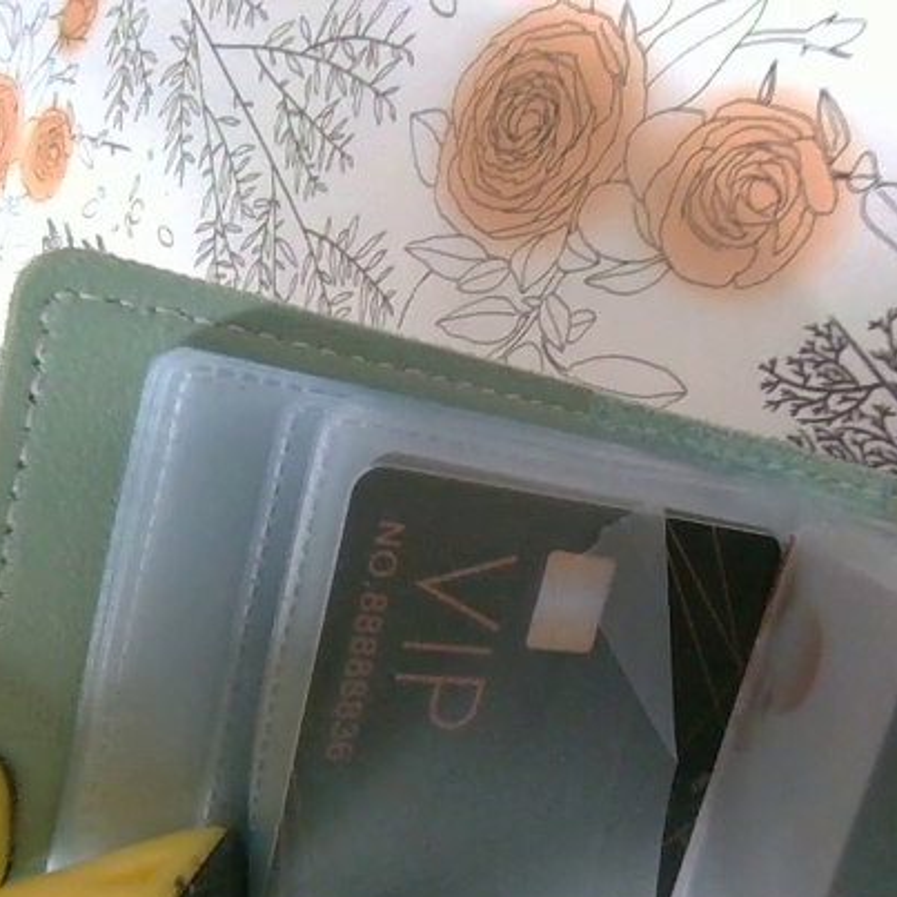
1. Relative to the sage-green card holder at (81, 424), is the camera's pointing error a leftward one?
no
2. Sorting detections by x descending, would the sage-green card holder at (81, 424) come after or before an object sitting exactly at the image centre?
after
